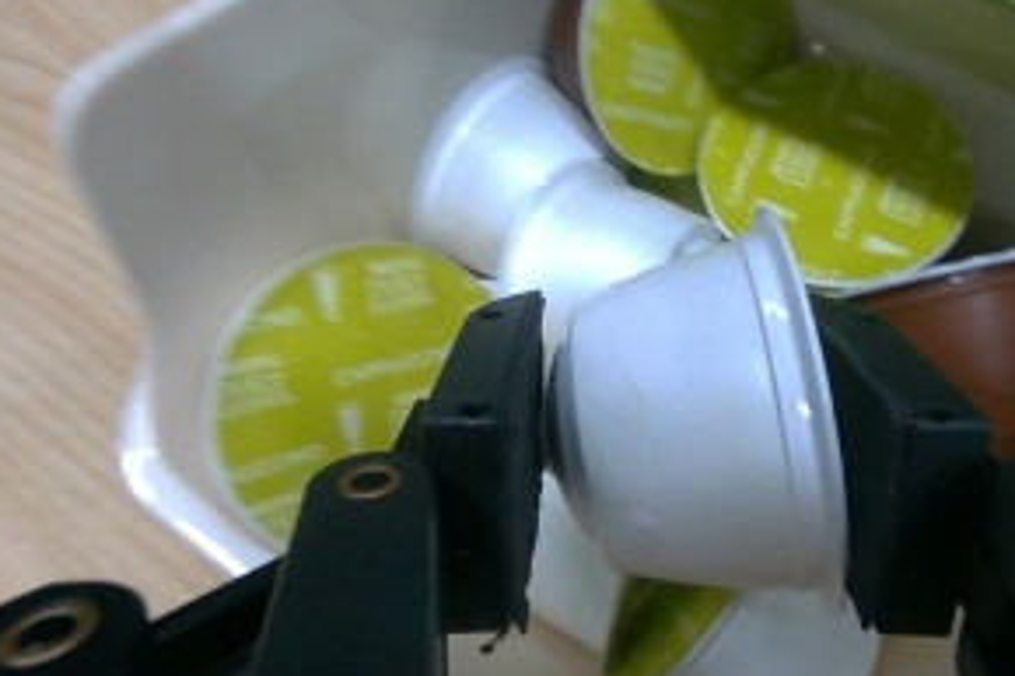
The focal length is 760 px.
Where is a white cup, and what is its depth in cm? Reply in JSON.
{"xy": [694, 429], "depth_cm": 8.0}
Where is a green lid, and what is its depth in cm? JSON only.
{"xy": [330, 362], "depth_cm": 11.8}
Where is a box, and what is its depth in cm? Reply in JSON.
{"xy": [246, 124], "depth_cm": 11.0}
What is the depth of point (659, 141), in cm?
15.2
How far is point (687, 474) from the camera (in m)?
0.080
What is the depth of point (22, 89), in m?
0.229
